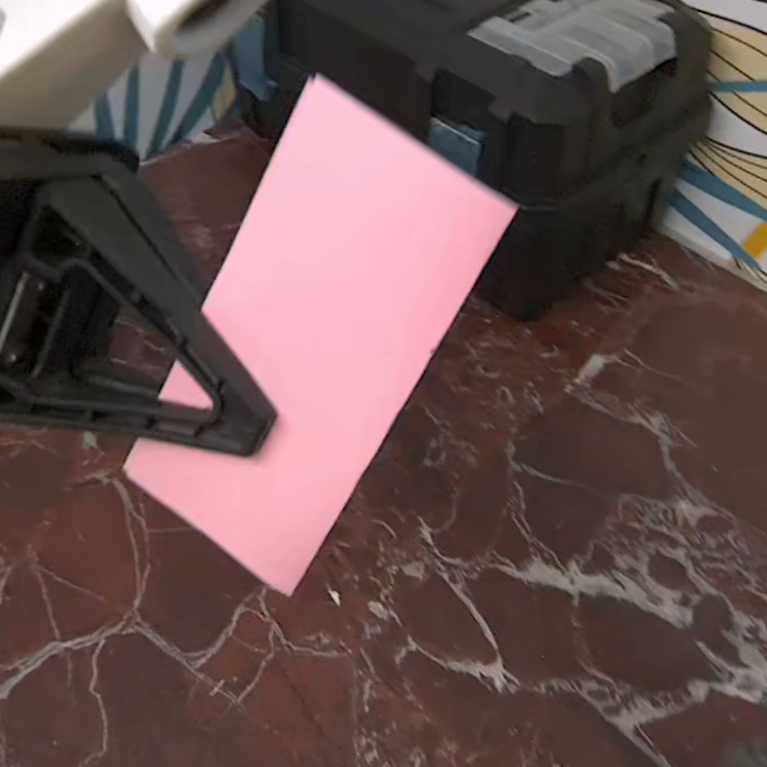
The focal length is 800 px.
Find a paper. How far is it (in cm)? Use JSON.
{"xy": [372, 230], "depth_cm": 20.3}
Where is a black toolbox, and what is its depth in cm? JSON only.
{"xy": [530, 62], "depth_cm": 52.1}
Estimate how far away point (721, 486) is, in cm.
51.5
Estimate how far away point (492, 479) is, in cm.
52.5
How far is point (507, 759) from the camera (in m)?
0.408
